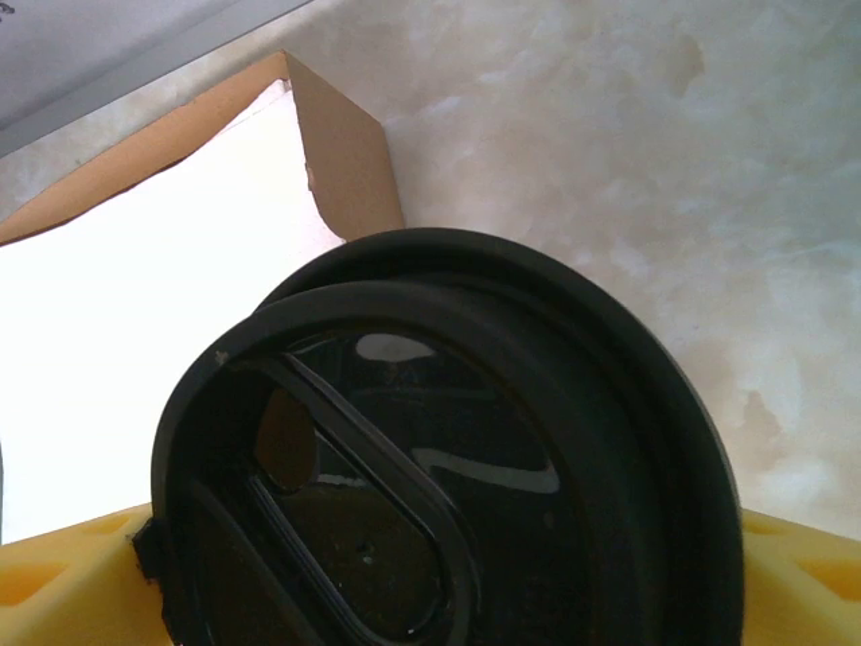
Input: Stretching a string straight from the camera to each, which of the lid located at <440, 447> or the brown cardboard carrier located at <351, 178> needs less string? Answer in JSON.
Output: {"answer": "the lid"}
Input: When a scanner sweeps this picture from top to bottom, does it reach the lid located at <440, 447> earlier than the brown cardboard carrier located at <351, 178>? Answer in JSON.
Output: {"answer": "no"}
